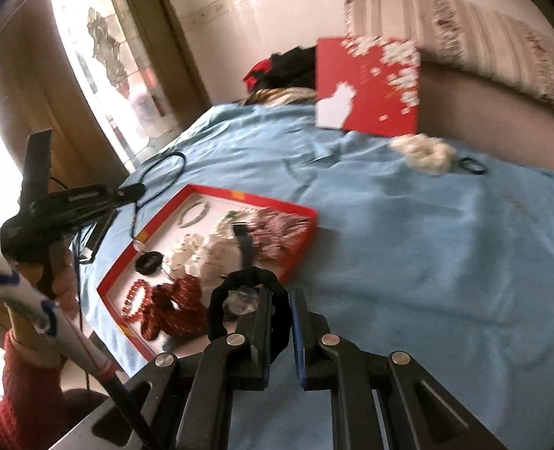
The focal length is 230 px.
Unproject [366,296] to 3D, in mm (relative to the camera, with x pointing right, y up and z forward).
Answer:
(95, -75, 223)

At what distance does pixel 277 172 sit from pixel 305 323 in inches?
13.89

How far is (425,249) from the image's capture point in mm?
238

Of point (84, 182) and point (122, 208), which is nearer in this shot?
point (122, 208)

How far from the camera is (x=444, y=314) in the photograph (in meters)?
0.180

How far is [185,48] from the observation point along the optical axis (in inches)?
34.51

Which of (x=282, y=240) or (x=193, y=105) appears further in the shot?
(x=193, y=105)

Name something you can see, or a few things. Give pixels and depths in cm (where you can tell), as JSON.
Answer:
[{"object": "white scrunchie", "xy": [424, 156], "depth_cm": 32.9}, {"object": "red box", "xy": [372, 89], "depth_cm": 40.1}, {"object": "black scrunchie", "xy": [222, 298]}, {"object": "red tray", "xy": [301, 212], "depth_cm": 30.3}]

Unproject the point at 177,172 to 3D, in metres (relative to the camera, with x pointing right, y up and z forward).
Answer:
(-0.244, 0.131, 0.518)

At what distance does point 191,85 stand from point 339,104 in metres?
0.943

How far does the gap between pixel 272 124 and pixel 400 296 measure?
527mm

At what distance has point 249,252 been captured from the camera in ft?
0.828

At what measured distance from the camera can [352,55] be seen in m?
0.384

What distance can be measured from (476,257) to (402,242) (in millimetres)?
104

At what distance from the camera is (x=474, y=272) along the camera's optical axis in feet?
0.635

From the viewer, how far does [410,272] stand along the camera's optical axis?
22.6cm

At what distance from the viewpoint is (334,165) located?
0.399 meters

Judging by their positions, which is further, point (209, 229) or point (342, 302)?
point (209, 229)
